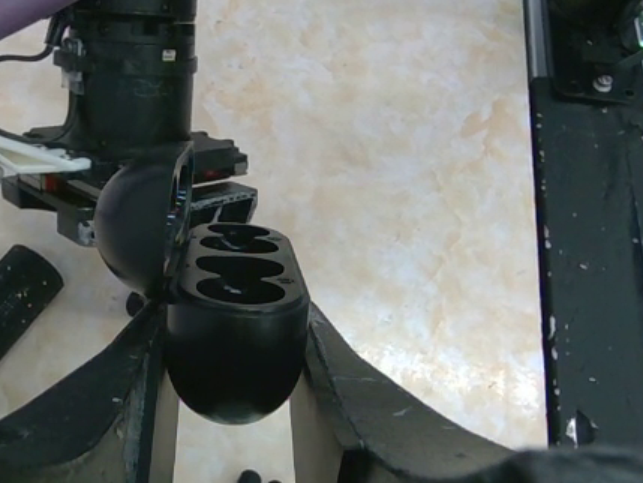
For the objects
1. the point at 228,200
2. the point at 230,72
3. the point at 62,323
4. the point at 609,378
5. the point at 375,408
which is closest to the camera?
the point at 375,408

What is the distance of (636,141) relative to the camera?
500 millimetres

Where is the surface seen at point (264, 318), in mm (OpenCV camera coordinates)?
(-9, 12, 100)

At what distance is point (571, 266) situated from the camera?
1.465 feet

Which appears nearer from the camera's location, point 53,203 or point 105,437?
point 105,437

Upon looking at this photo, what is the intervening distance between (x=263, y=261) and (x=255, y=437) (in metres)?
0.266

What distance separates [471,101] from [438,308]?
0.178m

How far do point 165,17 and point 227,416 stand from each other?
0.206m

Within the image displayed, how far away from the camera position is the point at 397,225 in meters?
0.446

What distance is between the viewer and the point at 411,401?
0.302 feet

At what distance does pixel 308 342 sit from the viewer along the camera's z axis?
0.369 feet

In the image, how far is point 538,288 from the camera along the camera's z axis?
0.441 m

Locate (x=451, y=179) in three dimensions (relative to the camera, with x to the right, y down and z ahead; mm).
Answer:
(89, -44, 471)

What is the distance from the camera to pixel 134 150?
0.894 feet

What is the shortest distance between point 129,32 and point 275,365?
0.663 feet

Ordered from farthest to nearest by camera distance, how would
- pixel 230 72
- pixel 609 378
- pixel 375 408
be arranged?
pixel 230 72, pixel 609 378, pixel 375 408

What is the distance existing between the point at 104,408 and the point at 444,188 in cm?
40.5

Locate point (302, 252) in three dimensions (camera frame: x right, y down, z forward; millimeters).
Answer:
(-14, 7, 426)

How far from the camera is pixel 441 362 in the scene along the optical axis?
0.403 metres

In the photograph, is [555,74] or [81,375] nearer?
[81,375]

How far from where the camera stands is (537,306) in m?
0.430

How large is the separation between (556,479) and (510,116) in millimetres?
500

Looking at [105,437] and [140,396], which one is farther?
[140,396]
